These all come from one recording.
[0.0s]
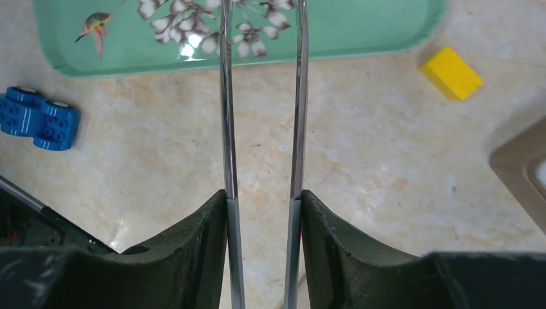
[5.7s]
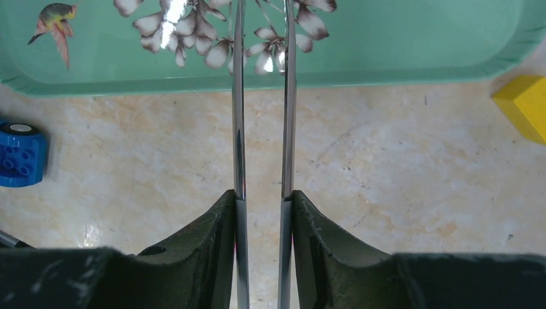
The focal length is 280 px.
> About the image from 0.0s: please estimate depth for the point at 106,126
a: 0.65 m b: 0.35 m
b
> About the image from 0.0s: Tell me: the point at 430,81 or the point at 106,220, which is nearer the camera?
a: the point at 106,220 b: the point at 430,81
b
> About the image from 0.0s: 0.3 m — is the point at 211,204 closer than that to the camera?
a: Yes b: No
a
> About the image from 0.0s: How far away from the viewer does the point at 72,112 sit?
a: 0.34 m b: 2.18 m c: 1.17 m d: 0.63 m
a
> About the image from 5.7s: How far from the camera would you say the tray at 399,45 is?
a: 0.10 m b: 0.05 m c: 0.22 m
c
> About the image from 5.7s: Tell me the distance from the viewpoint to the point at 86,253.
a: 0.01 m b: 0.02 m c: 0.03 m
c
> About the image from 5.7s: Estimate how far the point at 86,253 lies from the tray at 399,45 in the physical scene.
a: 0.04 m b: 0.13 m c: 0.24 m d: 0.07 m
c
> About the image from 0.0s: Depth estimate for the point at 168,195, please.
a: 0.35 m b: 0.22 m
a
